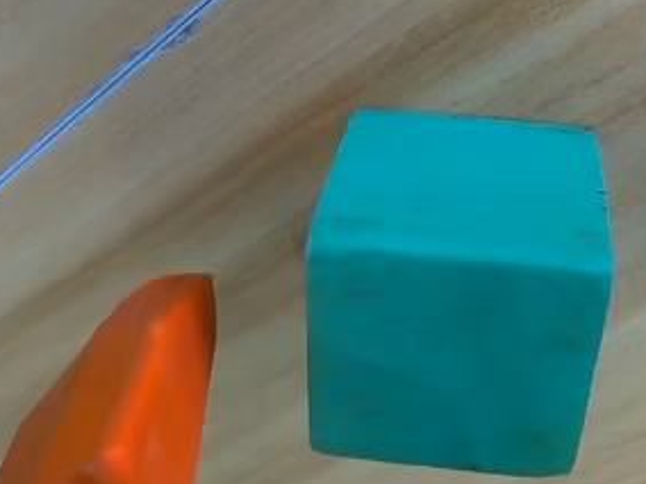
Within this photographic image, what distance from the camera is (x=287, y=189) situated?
161mm

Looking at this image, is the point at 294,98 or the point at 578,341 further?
the point at 294,98

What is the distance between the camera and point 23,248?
0.180 m

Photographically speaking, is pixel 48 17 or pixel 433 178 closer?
pixel 433 178

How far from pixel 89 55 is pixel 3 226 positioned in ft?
0.141

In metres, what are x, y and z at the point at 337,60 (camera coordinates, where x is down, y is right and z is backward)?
(-0.029, 0.003, -0.145)

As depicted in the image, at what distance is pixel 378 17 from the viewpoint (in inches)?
5.50

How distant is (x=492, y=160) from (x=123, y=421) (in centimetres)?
6.5

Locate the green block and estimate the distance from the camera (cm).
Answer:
[460,289], 11.6 cm

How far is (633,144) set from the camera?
0.469 feet

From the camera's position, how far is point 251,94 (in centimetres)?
15.1

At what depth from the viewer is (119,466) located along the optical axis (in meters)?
0.099

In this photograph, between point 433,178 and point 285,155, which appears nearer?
point 433,178

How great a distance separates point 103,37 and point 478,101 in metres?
0.062

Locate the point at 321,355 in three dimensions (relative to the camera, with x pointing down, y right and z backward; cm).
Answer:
(1.6, 0.0, -12.7)

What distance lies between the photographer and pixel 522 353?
12.0 centimetres

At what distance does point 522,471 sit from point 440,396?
0.019m

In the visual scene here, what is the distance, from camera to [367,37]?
0.466 ft
